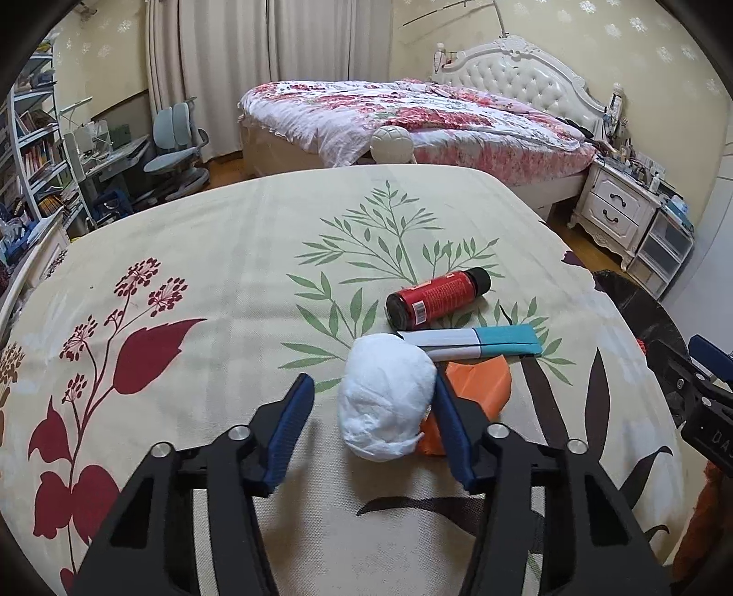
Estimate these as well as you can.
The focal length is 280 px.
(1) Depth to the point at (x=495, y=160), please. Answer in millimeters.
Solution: 750 millimeters
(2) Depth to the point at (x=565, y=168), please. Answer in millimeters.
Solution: 1033 millimeters
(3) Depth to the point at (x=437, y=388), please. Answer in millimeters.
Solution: 103 millimeters
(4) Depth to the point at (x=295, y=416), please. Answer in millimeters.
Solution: 96 millimeters
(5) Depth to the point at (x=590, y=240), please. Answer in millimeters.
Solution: 1454 millimeters
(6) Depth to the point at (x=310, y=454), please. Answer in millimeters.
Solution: 116 millimeters
